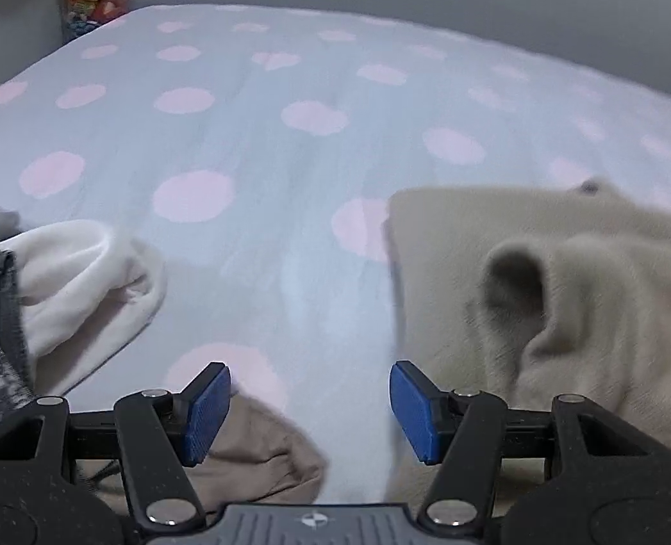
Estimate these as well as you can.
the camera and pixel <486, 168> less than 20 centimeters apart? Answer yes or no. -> no
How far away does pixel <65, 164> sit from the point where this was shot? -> ~38.0 centimeters
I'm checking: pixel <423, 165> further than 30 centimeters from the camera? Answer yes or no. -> yes
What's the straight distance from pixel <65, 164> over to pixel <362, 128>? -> ~29.3 centimeters
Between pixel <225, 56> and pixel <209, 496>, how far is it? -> ~57.4 centimeters
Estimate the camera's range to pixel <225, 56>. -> ~59.8 centimeters
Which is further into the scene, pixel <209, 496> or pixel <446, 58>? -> pixel <446, 58>
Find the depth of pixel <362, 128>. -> ~46.9 centimeters
